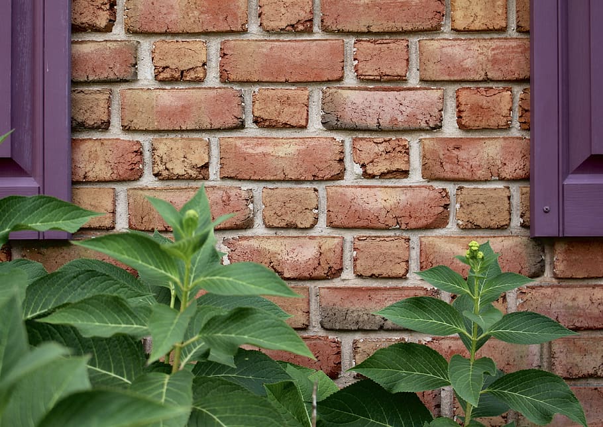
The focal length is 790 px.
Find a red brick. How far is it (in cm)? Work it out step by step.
Pixel: (505, 245)
Edge pixels: (421, 249), (543, 256)
Size in pixels = sqrt((543 - 421)**2 + (256 - 249)**2) = 122 px
Physical size ~ 21.3 cm
Distance from the camera = focal length * physical size / size in pixels = 790 * 21.3 / 122 = 137.9 cm
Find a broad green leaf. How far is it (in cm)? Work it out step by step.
Pixel: (538, 396)
Edge pixels: (494, 381), (583, 410)
Size in pixels = sqrt((583 - 494)**2 + (410 - 381)**2) = 94 px
Physical size ~ 12.7 cm
Distance from the camera = focal length * physical size / size in pixels = 790 * 12.7 / 94 = 106.7 cm
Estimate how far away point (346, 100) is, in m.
1.381
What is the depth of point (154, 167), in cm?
138.2
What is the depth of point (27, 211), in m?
0.951
